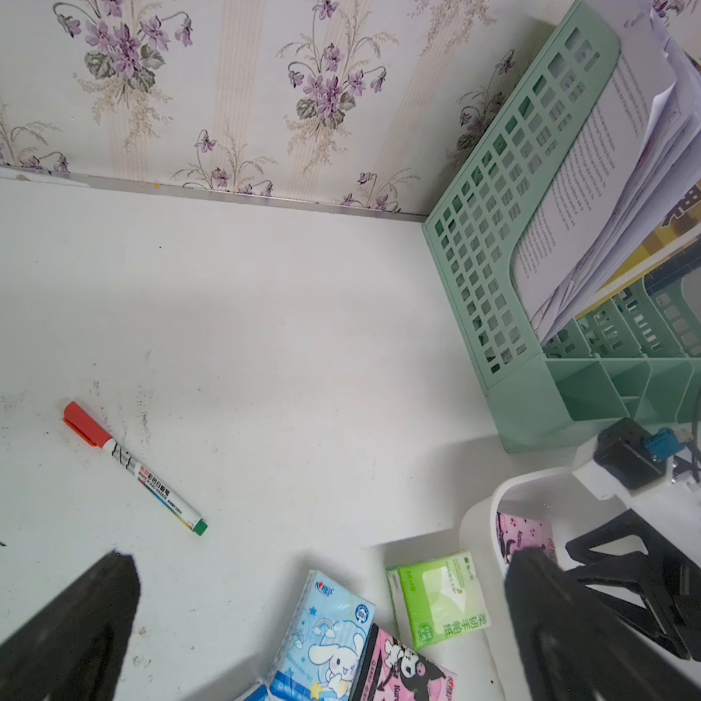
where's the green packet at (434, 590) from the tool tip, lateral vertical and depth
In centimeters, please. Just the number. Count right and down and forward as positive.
[8.9, 22.0, 13.7]
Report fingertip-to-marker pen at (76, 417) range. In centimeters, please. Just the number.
29.0
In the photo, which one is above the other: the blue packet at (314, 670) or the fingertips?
the fingertips
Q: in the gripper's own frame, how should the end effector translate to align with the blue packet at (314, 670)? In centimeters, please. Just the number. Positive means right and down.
[-0.7, 21.7]
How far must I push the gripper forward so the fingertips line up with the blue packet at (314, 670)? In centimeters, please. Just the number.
8.3
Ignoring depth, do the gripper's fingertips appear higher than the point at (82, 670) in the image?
yes
